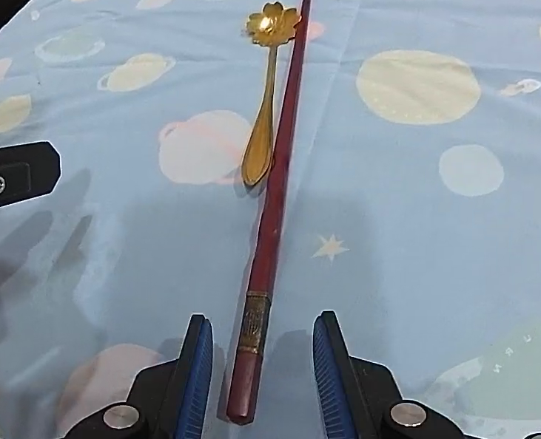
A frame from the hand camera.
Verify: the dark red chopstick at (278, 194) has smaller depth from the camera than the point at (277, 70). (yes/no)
Yes.

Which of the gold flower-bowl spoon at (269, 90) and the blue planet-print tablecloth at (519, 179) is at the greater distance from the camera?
gold flower-bowl spoon

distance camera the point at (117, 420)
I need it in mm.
75

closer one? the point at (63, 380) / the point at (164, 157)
point at (63, 380)

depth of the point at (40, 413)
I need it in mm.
138

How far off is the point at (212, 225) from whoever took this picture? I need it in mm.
167

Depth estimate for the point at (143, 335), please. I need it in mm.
148

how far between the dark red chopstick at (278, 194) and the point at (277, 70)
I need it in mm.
76

